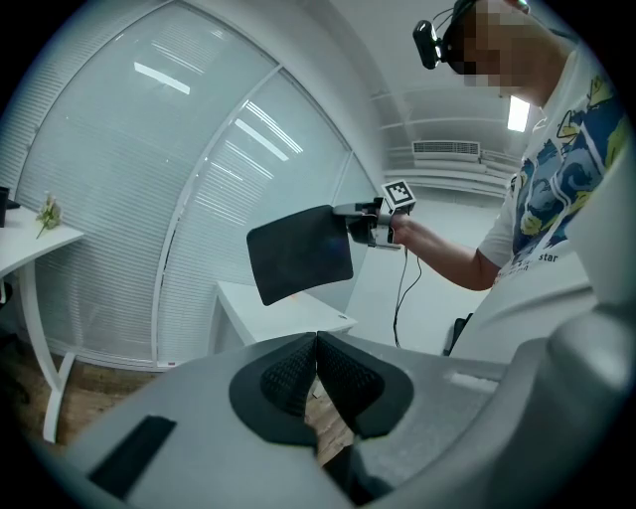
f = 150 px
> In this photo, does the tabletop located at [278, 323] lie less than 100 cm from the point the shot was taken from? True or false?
True.
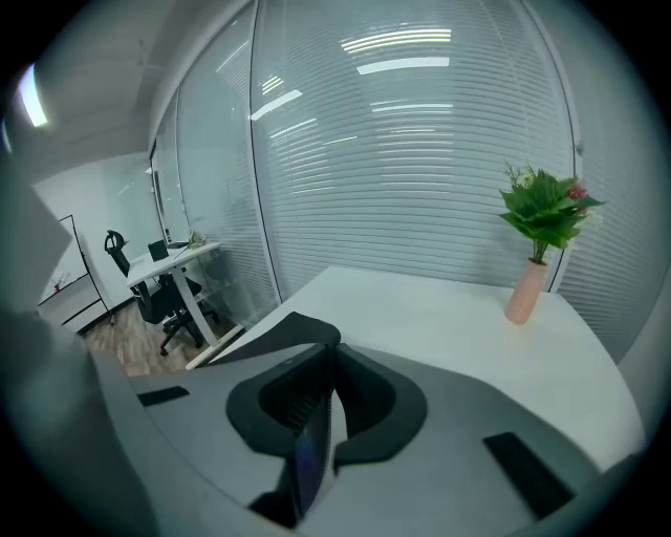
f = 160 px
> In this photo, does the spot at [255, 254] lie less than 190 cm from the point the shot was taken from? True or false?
True.
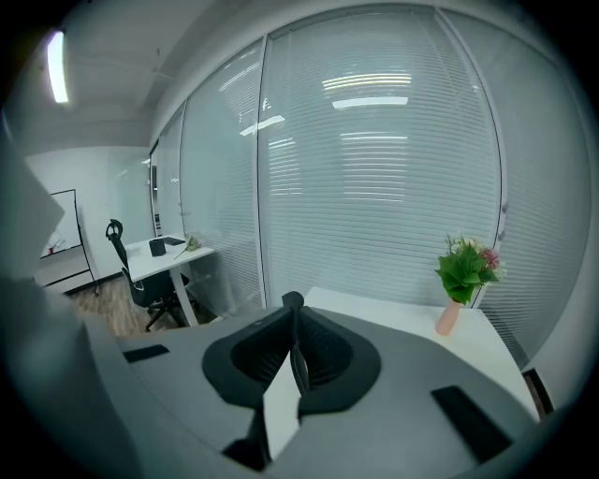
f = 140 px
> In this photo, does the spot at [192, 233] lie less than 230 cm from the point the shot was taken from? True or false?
True.
